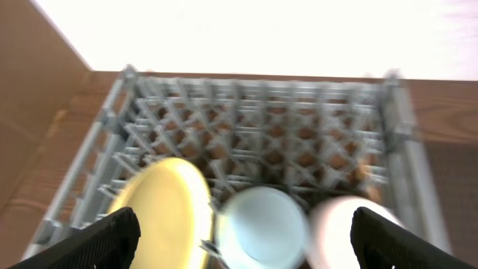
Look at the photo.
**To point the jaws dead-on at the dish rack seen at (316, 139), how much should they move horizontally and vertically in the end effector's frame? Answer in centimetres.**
right by 13.6 cm; down by 12.8 cm

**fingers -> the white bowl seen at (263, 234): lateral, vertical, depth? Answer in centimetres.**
right by 2.7 cm; down by 15.7 cm; forward by 13.2 cm

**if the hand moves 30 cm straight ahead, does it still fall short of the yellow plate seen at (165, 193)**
no

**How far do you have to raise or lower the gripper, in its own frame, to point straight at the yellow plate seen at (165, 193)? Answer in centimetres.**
down by 13.1 cm

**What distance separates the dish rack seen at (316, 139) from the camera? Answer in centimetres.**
about 43.8 cm

